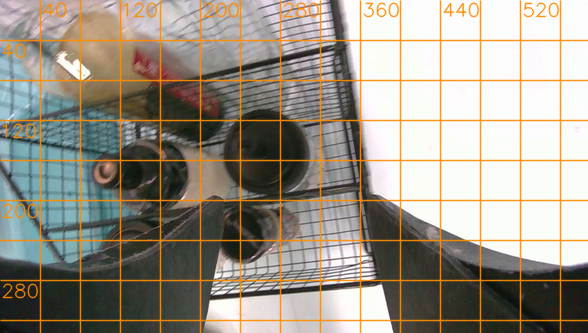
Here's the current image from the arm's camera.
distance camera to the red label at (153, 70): 21 centimetres
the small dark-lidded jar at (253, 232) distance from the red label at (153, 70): 14 centimetres
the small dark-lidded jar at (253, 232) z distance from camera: 21 centimetres
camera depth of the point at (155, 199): 23 centimetres
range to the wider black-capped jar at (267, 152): 21 centimetres
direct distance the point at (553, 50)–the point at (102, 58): 41 centimetres
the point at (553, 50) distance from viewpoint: 31 centimetres
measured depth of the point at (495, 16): 32 centimetres
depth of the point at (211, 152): 31 centimetres
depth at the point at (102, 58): 18 centimetres
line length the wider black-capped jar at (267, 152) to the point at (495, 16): 31 centimetres
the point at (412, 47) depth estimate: 34 centimetres
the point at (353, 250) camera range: 33 centimetres
